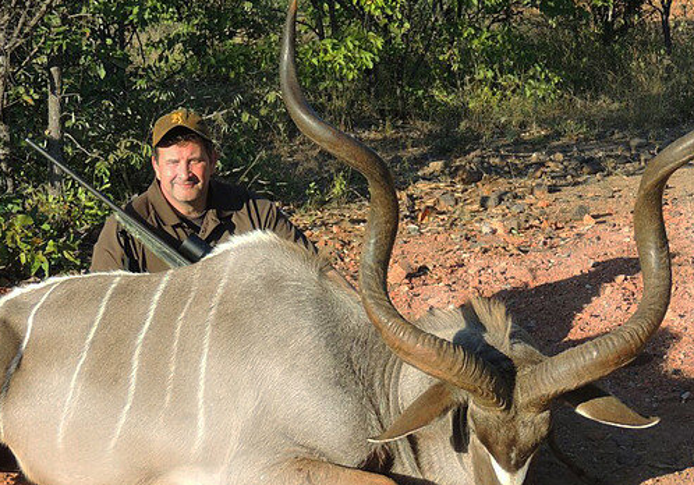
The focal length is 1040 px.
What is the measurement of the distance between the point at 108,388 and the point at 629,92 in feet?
25.4

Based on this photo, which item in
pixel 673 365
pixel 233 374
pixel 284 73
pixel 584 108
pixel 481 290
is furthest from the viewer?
pixel 584 108

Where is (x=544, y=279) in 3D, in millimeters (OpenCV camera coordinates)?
(1182, 221, 6246)

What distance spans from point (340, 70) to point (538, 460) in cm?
465

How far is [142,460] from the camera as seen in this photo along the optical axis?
13.5ft

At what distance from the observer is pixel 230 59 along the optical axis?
809cm

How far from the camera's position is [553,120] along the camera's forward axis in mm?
10179

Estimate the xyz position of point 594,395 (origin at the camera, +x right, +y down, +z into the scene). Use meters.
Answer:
(0.86, 0.53, 3.63)

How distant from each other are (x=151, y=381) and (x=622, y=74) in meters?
8.23

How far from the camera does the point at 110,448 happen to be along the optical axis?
13.6 feet

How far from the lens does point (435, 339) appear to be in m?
3.54

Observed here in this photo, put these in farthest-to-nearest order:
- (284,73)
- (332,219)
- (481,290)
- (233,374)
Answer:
(332,219)
(481,290)
(233,374)
(284,73)

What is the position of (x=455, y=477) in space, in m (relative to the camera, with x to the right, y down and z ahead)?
(0.41, 0.88, 3.94)

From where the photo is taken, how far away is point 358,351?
4088 mm

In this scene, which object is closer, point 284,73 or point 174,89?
point 284,73

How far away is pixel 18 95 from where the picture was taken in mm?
6750

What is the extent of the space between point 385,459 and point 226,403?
25.7 inches

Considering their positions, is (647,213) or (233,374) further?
(233,374)

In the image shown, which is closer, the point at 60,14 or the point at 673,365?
the point at 673,365

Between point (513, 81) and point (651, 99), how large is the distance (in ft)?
4.71

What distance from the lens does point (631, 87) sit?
10.8 m

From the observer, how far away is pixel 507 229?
283 inches

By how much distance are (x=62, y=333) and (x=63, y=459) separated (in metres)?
0.52
